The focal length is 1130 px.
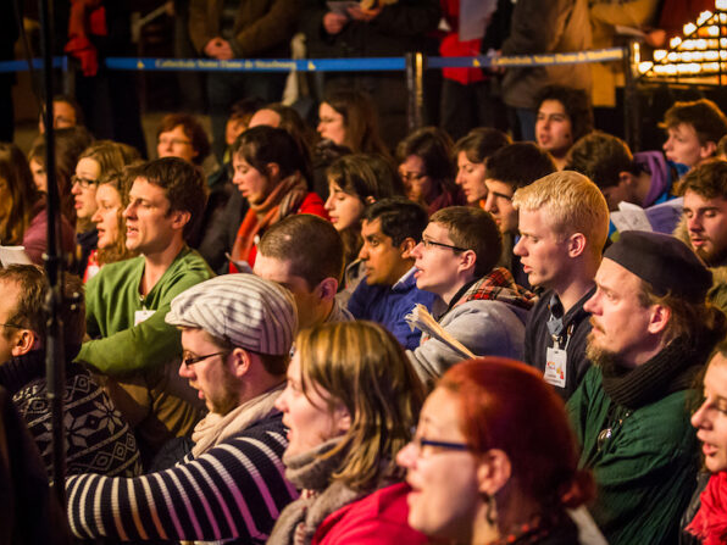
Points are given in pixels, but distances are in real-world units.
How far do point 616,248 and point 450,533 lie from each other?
160 cm

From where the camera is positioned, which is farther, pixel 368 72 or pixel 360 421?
pixel 368 72

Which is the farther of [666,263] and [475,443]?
[666,263]

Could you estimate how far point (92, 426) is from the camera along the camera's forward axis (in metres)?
3.47

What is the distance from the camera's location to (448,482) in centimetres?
206

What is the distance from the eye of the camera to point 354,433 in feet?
8.34

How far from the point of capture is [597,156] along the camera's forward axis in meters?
6.10

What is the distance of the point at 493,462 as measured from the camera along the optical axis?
203 centimetres

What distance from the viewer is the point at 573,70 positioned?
8.33 metres

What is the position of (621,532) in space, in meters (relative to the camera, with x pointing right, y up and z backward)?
(0.71, -0.72, -3.12)

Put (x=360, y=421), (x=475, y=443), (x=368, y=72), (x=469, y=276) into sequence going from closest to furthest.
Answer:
(x=475, y=443)
(x=360, y=421)
(x=469, y=276)
(x=368, y=72)

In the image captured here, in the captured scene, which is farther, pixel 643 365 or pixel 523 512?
pixel 643 365

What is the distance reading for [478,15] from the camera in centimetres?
859

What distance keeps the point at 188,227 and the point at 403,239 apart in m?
0.95

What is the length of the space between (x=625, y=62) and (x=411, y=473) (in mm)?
6174

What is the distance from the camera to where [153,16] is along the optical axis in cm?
1135

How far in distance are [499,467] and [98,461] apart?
1.79m

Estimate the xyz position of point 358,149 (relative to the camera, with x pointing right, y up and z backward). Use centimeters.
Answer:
(-4, 82, -751)

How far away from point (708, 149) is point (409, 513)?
4.77 m

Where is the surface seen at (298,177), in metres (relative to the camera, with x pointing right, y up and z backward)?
(-0.36, 0.52, -6.22)

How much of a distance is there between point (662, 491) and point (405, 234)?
2.18 meters

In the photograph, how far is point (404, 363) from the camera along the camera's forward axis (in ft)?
8.53

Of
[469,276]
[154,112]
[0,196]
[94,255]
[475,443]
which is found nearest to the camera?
[475,443]
